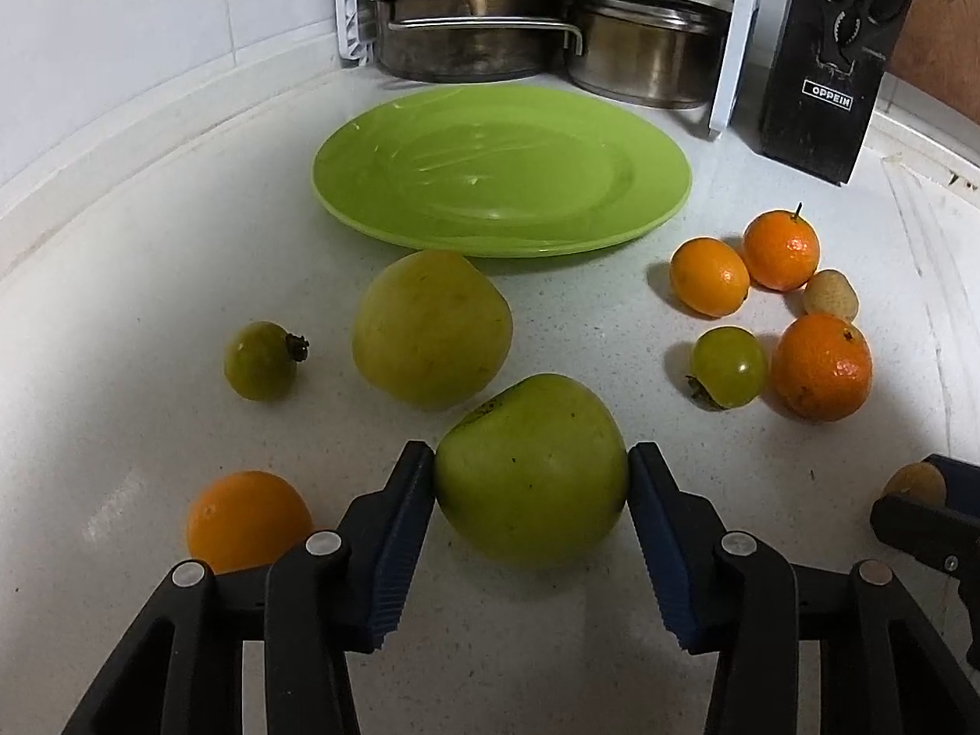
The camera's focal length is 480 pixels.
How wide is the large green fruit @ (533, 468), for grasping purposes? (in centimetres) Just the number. 4.5
